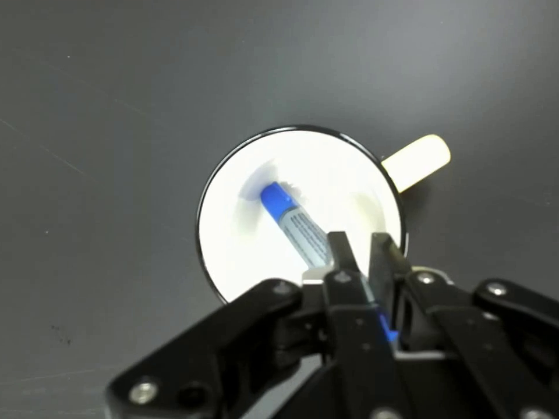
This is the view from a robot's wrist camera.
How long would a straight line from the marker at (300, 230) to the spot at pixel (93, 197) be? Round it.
I get 7 in.
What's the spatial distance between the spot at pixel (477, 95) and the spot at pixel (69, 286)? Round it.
They're about 12 in apart.
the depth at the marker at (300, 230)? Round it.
8 in.
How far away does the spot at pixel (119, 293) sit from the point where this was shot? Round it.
The spot at pixel (119, 293) sits about 12 in away.
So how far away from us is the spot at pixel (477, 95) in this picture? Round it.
About 10 in.
